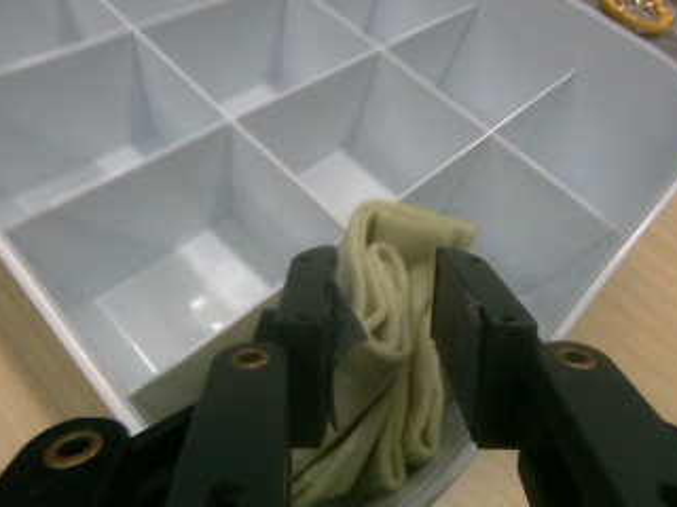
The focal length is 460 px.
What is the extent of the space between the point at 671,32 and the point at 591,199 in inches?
92.32

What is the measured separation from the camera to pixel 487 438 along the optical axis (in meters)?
0.072

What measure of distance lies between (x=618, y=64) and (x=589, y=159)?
0.046 meters

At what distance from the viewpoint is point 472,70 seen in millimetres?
256

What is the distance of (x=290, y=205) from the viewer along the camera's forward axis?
0.167 metres

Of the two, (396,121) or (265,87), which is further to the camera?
(265,87)

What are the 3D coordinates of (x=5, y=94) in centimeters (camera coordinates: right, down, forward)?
(-11.9, -5.7, 16.3)

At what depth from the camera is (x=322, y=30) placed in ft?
0.724

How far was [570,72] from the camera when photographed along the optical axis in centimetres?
21.9

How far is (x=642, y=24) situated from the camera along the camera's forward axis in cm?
187.4

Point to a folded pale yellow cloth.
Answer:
(403, 286)

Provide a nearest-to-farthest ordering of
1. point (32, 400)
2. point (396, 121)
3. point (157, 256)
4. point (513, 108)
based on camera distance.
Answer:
1. point (32, 400)
2. point (157, 256)
3. point (396, 121)
4. point (513, 108)

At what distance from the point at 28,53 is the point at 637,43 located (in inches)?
10.92

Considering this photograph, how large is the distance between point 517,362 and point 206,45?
0.669 ft

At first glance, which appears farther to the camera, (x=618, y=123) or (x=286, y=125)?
(x=618, y=123)

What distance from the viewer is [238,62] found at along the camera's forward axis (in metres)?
0.233

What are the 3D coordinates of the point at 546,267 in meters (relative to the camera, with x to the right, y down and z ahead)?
(0.089, 0.006, 0.196)

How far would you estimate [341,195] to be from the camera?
0.225 metres
